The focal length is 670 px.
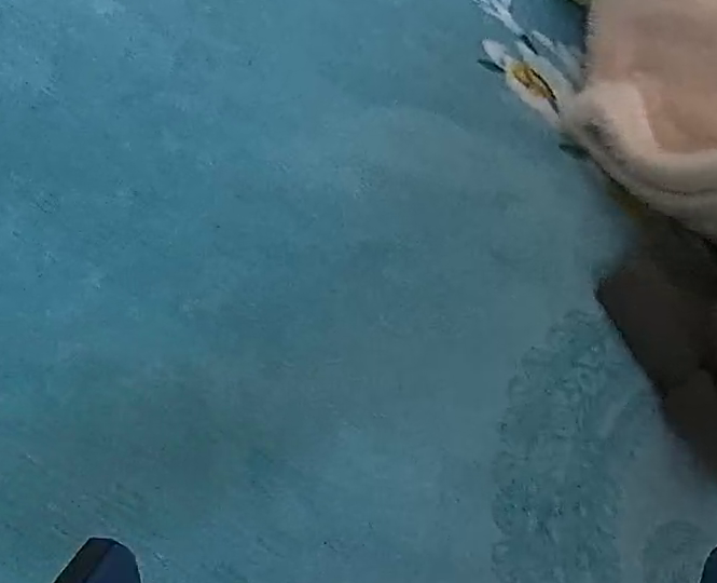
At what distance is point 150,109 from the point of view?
18.9 cm

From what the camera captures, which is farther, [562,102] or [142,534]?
[562,102]

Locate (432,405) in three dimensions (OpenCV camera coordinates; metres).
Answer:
(0.022, 0.034, 0.198)

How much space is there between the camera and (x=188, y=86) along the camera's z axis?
0.654 feet

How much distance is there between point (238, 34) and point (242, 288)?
0.321 feet

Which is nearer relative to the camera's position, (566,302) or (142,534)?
(142,534)

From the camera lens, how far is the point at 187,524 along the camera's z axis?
14.7cm

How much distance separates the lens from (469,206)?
0.243 meters

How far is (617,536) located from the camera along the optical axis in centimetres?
21.5

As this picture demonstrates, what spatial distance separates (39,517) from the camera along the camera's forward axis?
0.130 m

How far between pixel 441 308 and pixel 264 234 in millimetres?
63

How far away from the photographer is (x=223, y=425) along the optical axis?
0.532ft

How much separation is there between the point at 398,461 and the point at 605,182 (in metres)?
0.190

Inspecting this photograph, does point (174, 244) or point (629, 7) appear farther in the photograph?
point (629, 7)

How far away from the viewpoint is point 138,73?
0.192 m

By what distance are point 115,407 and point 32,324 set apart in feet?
0.094

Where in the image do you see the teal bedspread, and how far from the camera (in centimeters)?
(98, 216), 16.7 centimeters

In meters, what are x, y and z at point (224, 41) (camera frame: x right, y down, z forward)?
(-0.046, -0.085, 0.214)
